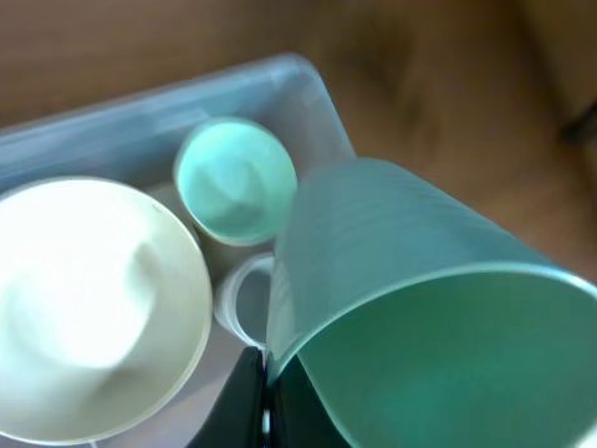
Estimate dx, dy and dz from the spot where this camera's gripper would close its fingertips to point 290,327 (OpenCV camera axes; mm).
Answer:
(5, -13, -13)

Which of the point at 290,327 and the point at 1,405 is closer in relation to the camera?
the point at 290,327

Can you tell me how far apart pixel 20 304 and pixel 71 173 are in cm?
11.9

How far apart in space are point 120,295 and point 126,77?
0.237m

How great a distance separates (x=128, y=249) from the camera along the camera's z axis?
1.205 feet

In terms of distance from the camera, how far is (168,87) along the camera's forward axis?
1.473 feet

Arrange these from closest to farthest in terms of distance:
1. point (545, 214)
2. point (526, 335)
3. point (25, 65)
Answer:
1. point (526, 335)
2. point (25, 65)
3. point (545, 214)

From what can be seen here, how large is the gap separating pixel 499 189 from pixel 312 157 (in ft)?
1.290

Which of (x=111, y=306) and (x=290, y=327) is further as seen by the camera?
(x=111, y=306)

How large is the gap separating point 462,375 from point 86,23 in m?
0.484

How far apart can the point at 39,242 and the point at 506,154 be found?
2.218 ft

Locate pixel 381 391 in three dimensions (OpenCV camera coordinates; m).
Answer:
(0.028, 0.056, 0.138)

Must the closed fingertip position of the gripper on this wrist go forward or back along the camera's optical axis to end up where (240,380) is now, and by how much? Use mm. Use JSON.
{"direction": "back", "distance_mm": 20}

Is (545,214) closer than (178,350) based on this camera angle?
No

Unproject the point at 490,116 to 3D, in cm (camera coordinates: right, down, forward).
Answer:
(31.5, -17.7, 68.3)

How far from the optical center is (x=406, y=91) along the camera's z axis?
610mm

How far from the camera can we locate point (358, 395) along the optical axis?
135 mm

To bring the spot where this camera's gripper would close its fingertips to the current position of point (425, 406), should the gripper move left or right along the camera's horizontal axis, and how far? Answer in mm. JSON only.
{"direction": "right", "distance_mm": 48}

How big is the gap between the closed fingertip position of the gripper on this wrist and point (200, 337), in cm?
26.6

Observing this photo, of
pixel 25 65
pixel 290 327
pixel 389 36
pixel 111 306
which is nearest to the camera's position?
pixel 290 327

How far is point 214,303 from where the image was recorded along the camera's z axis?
0.377m

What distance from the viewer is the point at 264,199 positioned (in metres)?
0.442

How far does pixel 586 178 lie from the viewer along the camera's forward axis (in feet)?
2.517

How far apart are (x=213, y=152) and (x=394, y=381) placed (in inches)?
12.92

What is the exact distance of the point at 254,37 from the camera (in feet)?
1.681

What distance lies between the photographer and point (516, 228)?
2.158 feet

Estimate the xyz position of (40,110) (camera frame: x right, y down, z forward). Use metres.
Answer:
(-0.258, -0.114, 0.385)
